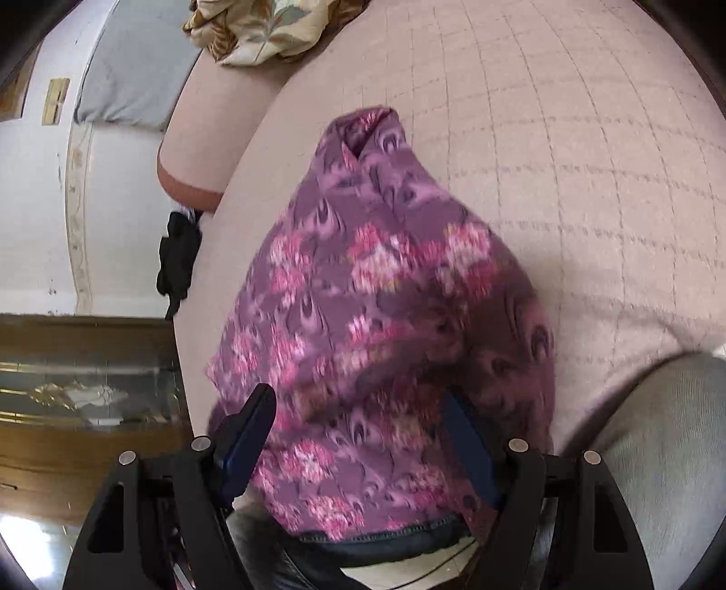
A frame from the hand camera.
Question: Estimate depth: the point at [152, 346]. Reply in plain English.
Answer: The image puts the point at [152, 346] at a depth of 1156 millimeters.

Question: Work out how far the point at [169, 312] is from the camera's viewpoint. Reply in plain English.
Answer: The camera is separated from the point at [169, 312] by 909 millimeters.

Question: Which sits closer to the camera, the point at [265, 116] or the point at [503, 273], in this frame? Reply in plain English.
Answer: Of the two, the point at [265, 116] and the point at [503, 273], the one nearest the camera is the point at [503, 273].

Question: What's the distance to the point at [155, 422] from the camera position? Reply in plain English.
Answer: The image puts the point at [155, 422] at a depth of 971 millimeters.

